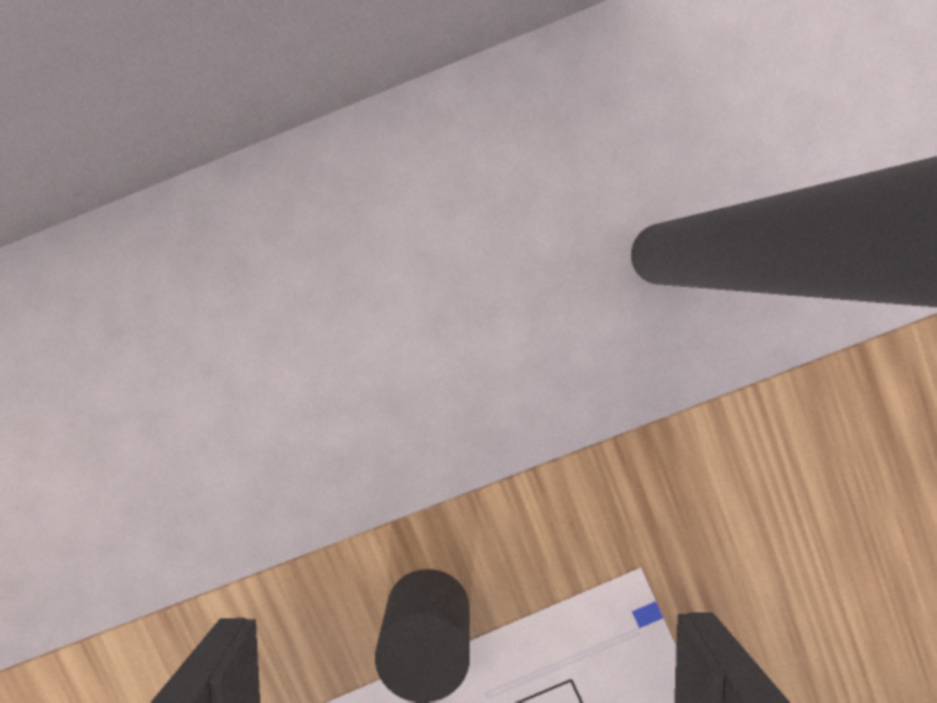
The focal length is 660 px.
the cap at pixel (425, 637) forward offset from the gripper tips along the tool axis: 9 mm
pixel (864, 343) forward offset from the gripper tips along the tool axis: 30 mm
pixel (880, 353) forward offset from the gripper tips along the tool axis: 30 mm
pixel (874, 466) forward offset from the gripper tips along the tool axis: 29 mm
vertical aim offset for pixel (864, 343), gripper frame: 59 mm up
the cap at pixel (425, 637) sideways distance from gripper: 9 mm left
